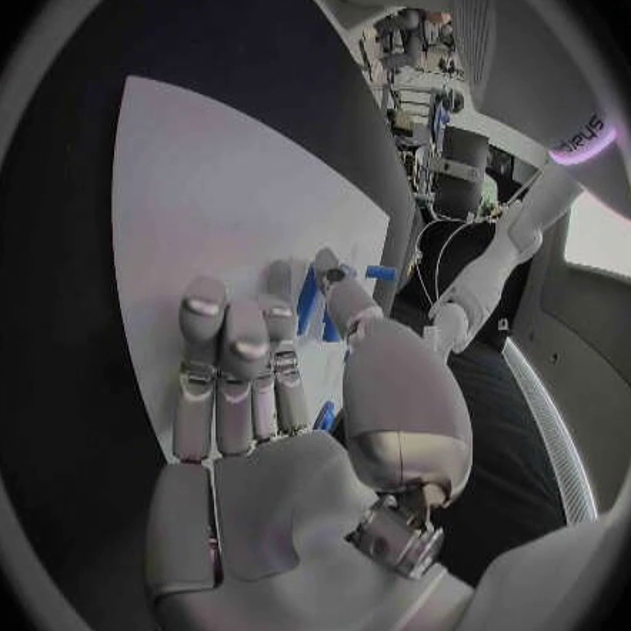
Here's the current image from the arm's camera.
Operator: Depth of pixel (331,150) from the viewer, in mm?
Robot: About 153mm.
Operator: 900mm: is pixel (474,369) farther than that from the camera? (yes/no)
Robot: Yes
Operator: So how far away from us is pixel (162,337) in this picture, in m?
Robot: The depth is 0.079m.
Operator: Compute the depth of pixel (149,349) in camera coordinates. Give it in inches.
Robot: 2.9in from the camera.
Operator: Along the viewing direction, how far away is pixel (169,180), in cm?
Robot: 6.3cm.
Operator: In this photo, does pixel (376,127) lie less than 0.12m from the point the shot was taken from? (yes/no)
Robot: No
